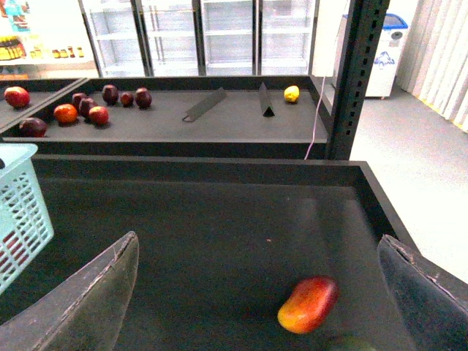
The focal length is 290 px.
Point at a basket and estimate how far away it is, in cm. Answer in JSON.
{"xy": [23, 212], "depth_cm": 52.7}
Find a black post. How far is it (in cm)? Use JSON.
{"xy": [355, 73], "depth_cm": 66.5}
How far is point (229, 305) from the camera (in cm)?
51.3
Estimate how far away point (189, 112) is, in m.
1.223
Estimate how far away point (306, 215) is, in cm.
71.5
